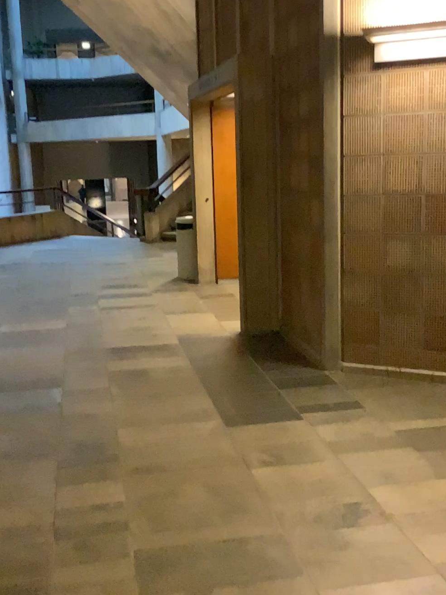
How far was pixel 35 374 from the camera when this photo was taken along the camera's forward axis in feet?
16.1

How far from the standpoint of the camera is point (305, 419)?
4068 millimetres

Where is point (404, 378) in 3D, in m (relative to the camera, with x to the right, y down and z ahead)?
(1.16, 0.51, 4.68)

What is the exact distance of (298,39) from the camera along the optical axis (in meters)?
4.89

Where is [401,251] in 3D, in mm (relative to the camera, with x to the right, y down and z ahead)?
(1142, -295, 4675)

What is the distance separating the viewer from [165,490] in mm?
3247

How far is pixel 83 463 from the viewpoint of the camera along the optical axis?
3540mm

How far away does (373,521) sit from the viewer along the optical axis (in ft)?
9.67

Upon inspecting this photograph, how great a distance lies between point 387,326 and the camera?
15.8ft

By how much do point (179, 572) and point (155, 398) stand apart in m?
1.87

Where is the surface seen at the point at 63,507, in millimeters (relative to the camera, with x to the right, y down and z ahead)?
(-680, 894, 3105)

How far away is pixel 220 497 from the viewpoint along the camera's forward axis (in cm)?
318

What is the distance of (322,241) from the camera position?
4862mm

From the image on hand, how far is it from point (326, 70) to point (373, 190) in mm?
823
